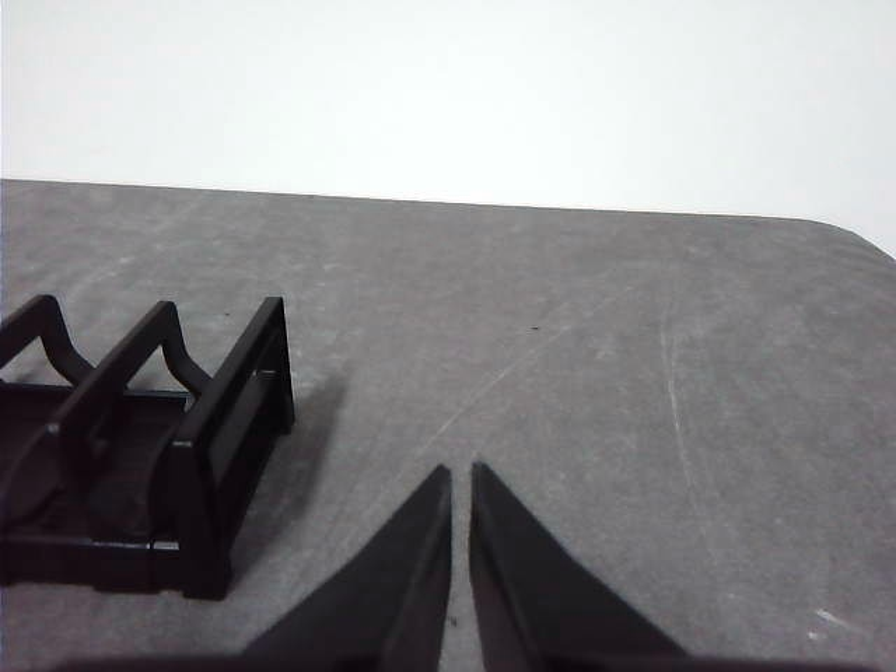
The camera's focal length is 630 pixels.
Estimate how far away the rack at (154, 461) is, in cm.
27.7
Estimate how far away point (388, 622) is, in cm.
7.1
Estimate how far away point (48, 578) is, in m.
0.253
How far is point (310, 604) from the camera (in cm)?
7.6
